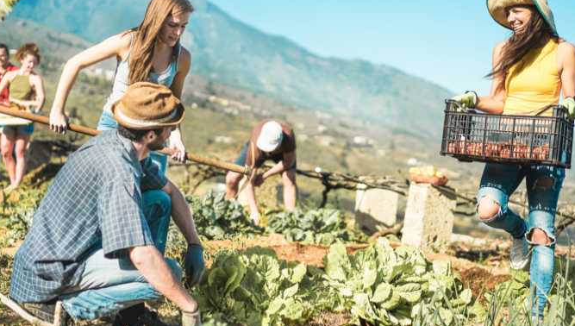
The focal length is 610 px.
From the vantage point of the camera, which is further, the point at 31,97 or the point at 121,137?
the point at 31,97

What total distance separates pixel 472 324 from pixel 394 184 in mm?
4581

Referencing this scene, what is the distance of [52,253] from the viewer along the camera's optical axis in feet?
8.78

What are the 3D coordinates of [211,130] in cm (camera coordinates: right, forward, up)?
(-724, 5814, 308)

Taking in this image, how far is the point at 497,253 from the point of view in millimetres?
6936

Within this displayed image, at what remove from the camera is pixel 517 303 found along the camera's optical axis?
138 inches

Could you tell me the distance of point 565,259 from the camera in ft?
16.8

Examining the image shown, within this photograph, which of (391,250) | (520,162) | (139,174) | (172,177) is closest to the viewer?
(139,174)

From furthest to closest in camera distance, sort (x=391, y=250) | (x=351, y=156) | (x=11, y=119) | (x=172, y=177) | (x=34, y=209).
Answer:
1. (x=351, y=156)
2. (x=172, y=177)
3. (x=11, y=119)
4. (x=34, y=209)
5. (x=391, y=250)

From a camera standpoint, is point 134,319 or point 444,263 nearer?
point 134,319

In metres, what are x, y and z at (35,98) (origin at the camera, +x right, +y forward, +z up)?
(-3.27, 7.95, 0.83)

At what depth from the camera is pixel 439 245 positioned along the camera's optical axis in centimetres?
650

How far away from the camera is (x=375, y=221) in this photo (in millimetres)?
7519

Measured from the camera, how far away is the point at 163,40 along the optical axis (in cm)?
361

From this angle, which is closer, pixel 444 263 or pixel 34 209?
pixel 444 263

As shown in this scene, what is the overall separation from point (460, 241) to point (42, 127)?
1149 cm

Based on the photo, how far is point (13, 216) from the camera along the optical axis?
5.79m

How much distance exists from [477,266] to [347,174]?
263 cm

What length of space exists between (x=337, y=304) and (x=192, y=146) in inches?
1467

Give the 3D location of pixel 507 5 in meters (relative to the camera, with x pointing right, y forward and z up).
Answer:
(1.26, 3.46, 0.90)

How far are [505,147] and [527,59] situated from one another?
574 mm

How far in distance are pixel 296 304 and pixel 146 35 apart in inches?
68.5

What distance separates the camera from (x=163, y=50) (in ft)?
12.2
